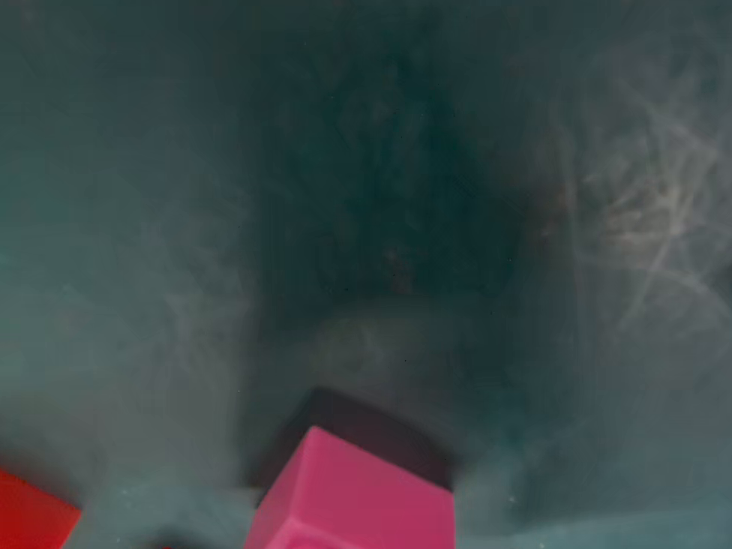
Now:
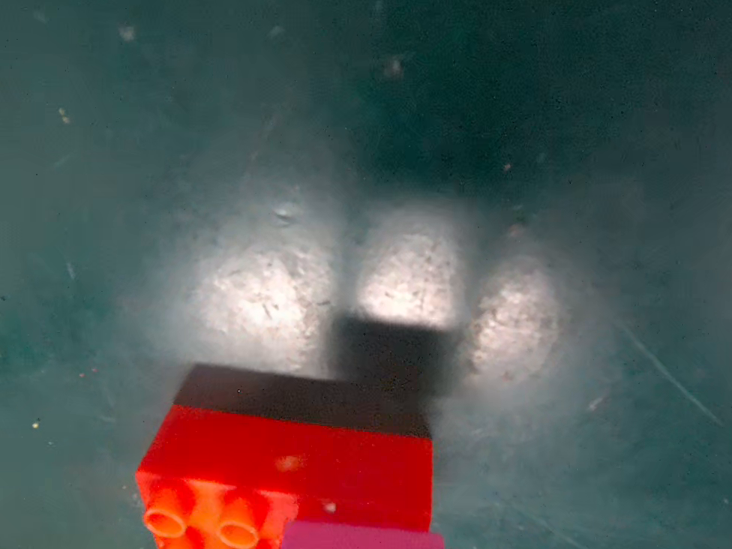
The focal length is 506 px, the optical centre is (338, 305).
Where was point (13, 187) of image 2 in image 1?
out of view
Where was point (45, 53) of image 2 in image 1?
out of view
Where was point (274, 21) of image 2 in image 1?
out of view
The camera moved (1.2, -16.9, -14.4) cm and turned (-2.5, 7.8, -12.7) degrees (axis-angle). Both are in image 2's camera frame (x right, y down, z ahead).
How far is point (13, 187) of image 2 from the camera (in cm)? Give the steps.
Same point in image 1: out of view, so can't triangulate
Depth by eye ~ 10.1 cm
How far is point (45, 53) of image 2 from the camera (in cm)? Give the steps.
Same point in image 1: out of view, so can't triangulate
Depth by eye ~ 8.6 cm
